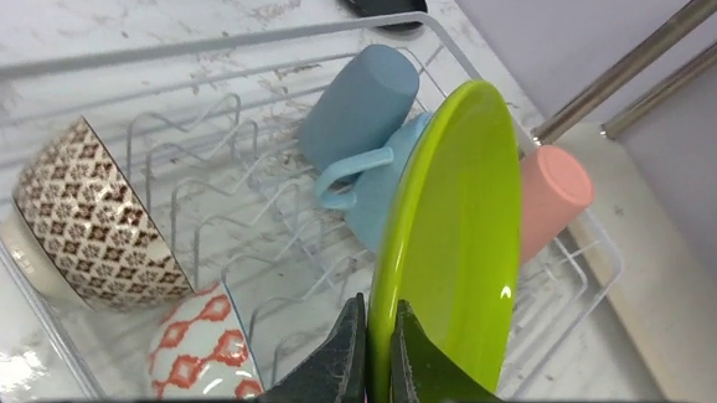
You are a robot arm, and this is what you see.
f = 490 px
> Switching this landscape shot to portrait by rotating it 90 degrees to the right, is the salmon-pink mug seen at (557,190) below or above the light-blue cup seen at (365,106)?
below
> When shrinking the frame from the left edge only, which survives the crop longest, the light-blue cup or the salmon-pink mug?
the salmon-pink mug
> If someone viewed this photo upside down, would the light-blue cup look lower than the salmon-pink mug to them?
yes
